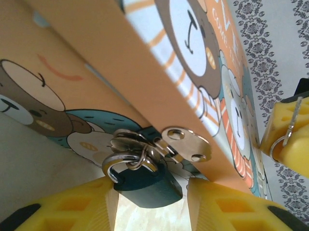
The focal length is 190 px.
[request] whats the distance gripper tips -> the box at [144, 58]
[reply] About 7 centimetres.
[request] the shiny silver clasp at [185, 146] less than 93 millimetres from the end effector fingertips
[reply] Yes.
